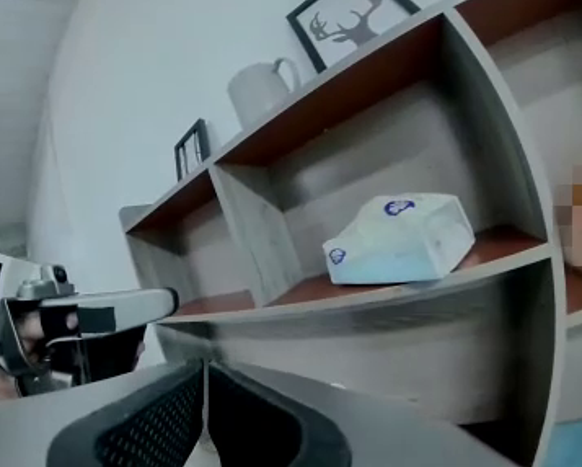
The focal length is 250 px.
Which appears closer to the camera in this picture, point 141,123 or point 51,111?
point 141,123

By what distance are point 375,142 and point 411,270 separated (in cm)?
20.1

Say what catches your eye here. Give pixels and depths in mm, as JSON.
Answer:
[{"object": "pack", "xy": [401, 239], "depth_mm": 221}]

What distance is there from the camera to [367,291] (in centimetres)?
24.9

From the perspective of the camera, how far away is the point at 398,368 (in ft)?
1.213

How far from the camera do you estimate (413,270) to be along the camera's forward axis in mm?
217

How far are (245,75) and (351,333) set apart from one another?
1.361 feet

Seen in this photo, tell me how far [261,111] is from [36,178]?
267.7 cm

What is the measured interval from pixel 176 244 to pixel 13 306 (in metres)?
0.480

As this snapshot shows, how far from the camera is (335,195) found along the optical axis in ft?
1.264

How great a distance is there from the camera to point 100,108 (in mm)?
695

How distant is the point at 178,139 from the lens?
1.692 feet

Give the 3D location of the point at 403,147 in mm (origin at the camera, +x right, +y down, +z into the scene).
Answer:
(154, -112, 332)

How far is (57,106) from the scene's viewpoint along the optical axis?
3.237ft

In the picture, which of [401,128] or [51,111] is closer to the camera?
[401,128]

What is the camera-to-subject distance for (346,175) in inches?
14.68

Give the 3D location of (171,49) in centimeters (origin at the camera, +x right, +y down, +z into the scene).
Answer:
(-26.0, -46.5, 48.4)

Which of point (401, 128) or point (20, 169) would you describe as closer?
point (401, 128)
